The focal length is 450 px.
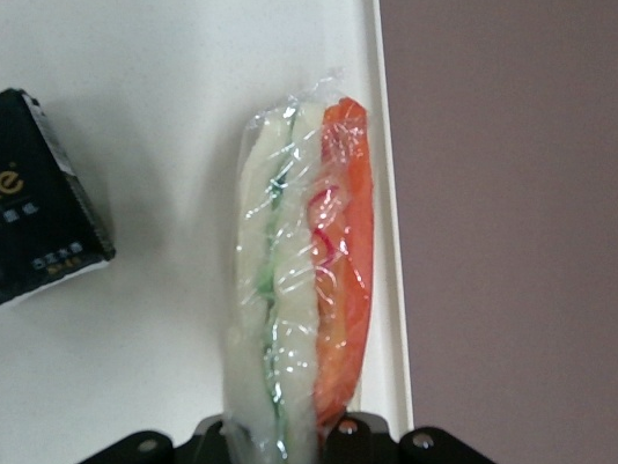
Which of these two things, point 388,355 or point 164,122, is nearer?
point 164,122

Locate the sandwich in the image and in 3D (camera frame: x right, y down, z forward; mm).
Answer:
[300, 307], at (-2, 19, 115)

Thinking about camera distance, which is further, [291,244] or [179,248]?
[179,248]

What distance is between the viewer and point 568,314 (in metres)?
0.272

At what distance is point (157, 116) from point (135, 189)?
3.5cm

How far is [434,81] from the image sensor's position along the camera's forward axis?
0.244 m

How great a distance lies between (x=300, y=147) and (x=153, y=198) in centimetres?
10.8

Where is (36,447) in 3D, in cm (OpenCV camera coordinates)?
(-12.1, 9.5, 20.1)

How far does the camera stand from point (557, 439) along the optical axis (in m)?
0.273

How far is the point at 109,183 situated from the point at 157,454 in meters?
0.137

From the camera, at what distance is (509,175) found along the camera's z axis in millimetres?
258

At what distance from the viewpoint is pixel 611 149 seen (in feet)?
0.906

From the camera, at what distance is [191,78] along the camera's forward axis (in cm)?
21.2

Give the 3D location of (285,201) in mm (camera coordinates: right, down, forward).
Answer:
(-6, -8, 123)

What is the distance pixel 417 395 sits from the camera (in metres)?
0.248

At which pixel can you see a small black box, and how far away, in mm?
(23,201), 170 mm

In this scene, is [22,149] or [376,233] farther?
[376,233]

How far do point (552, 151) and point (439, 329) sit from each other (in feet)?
0.427

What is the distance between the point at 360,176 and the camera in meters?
0.130
